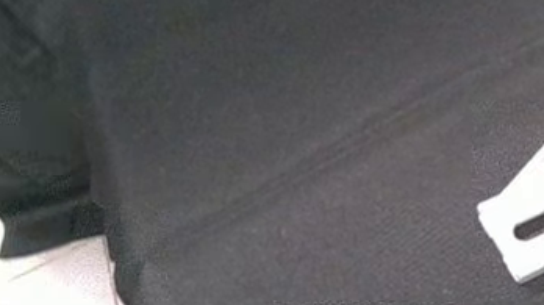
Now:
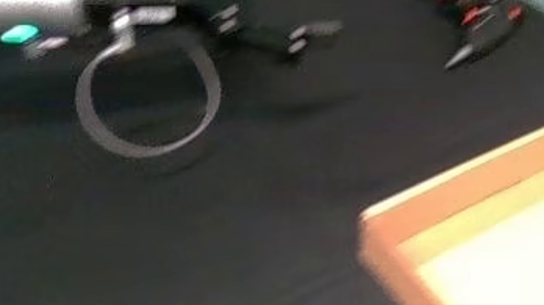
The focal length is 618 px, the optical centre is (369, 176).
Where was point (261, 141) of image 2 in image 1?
out of view
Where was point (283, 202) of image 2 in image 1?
out of view
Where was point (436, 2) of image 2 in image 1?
out of view
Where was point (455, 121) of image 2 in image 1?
out of view
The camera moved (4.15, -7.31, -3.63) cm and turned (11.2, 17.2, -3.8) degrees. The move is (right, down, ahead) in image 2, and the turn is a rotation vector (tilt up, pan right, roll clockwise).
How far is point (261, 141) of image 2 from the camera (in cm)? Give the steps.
Same point in image 1: out of view, so can't triangulate
Estimated depth ≈ 44.4 cm
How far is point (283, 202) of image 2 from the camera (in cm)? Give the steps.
Same point in image 1: out of view, so can't triangulate
Estimated depth ≈ 40.4 cm
